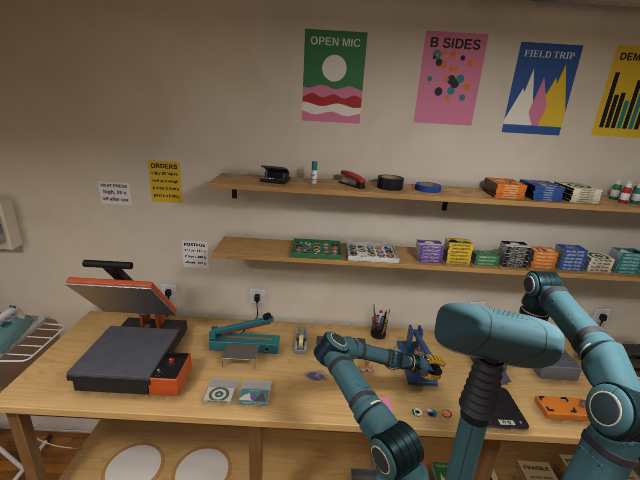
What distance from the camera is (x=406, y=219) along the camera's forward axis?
6.100 feet

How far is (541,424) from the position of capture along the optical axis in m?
1.50

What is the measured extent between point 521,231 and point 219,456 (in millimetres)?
1948

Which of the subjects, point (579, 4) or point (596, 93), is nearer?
point (579, 4)

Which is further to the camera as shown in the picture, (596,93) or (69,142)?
(69,142)

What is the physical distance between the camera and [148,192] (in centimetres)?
183.1

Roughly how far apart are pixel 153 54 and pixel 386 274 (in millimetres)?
1476

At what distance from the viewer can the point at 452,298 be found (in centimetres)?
201.2

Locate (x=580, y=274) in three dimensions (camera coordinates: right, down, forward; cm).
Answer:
(117.5, 15.6, 170.9)

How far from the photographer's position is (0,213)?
1.80 meters

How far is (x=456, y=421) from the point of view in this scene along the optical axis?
4.896ft

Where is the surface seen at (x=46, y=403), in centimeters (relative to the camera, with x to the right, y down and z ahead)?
(-105.6, 63.1, 146.3)

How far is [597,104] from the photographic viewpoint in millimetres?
1658

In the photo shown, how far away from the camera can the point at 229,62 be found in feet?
5.32

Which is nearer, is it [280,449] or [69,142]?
[69,142]

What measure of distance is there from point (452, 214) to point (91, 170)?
5.716 feet

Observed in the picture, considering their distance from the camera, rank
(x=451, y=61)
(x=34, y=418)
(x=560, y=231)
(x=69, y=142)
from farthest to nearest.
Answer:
(x=34, y=418) → (x=560, y=231) → (x=69, y=142) → (x=451, y=61)

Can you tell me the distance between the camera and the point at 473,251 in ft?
5.77

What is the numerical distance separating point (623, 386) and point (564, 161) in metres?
1.35

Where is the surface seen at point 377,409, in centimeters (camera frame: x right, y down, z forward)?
(15.8, 46.6, 104.3)

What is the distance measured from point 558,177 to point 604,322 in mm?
886

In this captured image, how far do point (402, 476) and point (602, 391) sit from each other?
0.53 m

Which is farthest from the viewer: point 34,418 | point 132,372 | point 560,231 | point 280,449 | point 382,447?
point 34,418
